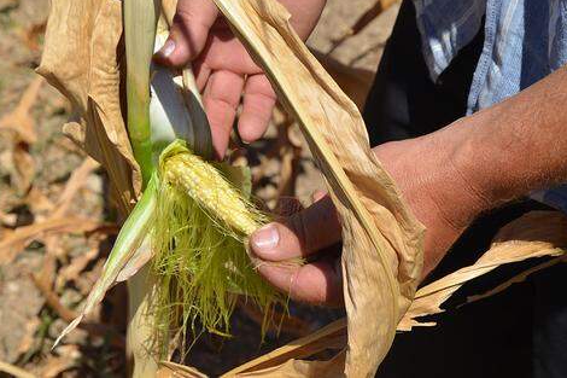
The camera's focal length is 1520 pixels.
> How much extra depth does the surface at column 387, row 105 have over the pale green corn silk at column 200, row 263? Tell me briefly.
Around 0.147 metres deeper.
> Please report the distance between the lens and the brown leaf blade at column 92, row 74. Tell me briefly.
Roughly 0.817 metres from the viewpoint.
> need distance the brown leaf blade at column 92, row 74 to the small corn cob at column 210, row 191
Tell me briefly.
About 0.090 metres, straight-line.
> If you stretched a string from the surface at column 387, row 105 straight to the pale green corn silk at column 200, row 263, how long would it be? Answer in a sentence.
They're about 0.210 metres apart.
